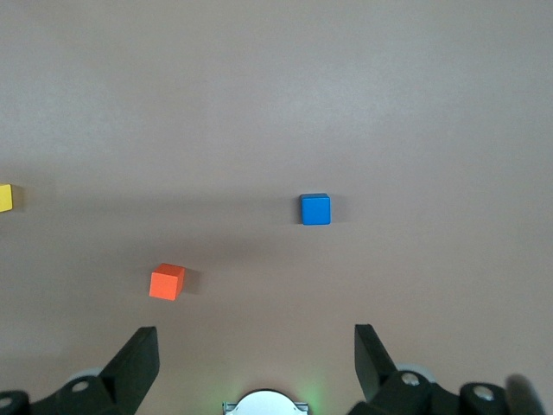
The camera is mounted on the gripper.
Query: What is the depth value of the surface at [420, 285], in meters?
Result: 0.667
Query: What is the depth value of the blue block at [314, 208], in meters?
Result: 0.591
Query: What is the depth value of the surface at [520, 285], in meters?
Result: 0.661
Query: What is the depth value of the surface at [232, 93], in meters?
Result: 0.604
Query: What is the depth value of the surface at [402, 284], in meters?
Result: 0.667
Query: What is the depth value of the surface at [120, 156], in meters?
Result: 0.631
